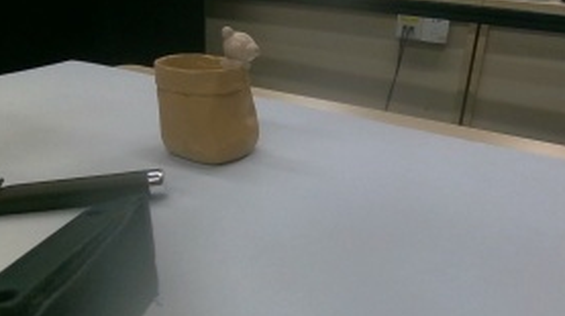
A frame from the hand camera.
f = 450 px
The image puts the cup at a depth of thirty-five centimetres.
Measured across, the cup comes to eight centimetres.
